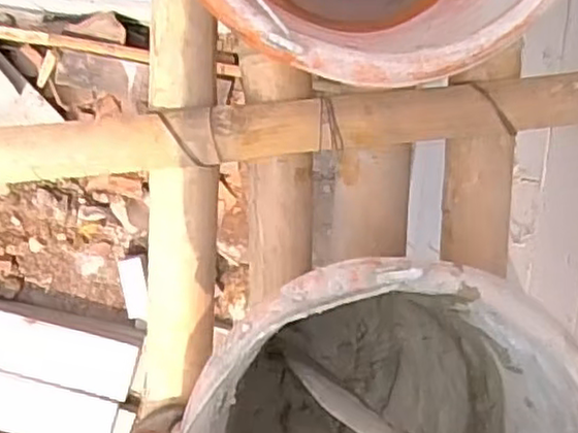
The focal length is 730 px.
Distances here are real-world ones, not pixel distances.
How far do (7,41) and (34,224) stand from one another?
0.665 metres

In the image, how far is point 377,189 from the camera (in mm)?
601

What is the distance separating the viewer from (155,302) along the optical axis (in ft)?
1.985

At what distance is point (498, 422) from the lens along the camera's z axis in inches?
21.18

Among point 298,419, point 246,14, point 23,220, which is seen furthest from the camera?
point 23,220

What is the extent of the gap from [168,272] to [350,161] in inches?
6.87

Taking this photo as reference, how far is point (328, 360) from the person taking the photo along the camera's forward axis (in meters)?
0.570

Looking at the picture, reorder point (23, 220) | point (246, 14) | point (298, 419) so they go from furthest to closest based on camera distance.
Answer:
point (23, 220), point (298, 419), point (246, 14)

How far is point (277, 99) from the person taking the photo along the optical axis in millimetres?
580

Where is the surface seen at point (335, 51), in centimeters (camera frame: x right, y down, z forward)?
(2.6, -9.2, 40.7)

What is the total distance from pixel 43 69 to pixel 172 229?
6.873 ft

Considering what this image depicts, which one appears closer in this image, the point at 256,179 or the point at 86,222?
the point at 256,179

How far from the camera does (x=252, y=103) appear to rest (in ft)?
1.884

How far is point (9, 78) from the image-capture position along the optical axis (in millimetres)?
2480

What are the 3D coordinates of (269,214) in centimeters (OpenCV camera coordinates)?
(-1.6, -0.1, 59.6)

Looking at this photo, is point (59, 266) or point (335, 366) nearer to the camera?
point (335, 366)

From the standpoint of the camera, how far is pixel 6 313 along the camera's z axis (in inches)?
108.17

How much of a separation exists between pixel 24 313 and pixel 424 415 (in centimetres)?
246.1

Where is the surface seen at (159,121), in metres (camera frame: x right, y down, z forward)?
(-0.101, -0.074, 0.567)

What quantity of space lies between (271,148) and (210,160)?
50 millimetres

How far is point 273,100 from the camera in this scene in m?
0.578

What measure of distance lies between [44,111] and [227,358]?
2.313 metres
